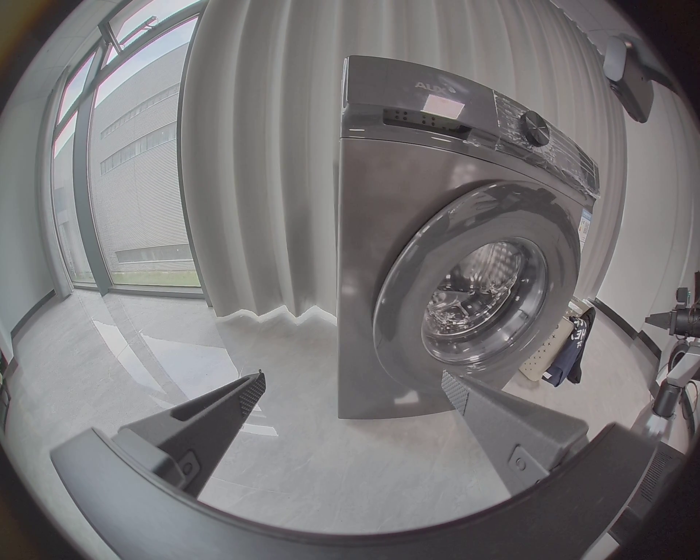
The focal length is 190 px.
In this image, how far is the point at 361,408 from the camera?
1.597 ft

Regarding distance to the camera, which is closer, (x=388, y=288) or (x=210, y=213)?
(x=388, y=288)

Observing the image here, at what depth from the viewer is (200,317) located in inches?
36.64

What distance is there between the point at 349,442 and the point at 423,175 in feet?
2.25

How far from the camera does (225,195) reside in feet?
2.24

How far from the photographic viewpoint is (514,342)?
1.158 feet

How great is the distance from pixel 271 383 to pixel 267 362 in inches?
4.35

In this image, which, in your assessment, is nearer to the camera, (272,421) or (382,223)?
(382,223)

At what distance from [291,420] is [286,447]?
0.09 m

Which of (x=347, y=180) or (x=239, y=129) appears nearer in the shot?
(x=347, y=180)

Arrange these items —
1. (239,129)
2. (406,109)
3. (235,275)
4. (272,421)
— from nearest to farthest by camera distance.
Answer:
(406,109) < (272,421) < (239,129) < (235,275)

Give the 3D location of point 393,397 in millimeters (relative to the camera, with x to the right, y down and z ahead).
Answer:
(119, 324, 463)

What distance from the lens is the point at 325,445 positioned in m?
0.46

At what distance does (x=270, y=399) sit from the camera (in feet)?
1.90

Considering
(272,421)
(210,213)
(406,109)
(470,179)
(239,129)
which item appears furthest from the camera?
(210,213)

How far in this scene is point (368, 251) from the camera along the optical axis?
273mm

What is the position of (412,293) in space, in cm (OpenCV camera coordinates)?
(9.4, 2.1, 27.4)

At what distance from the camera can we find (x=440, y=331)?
0.45 meters

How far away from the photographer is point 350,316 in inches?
12.84

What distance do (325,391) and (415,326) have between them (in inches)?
19.85

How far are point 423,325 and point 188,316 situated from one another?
1.27 meters

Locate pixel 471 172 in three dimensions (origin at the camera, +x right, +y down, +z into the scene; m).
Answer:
(0.171, -0.150, 0.215)

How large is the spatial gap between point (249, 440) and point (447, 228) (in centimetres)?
74.6
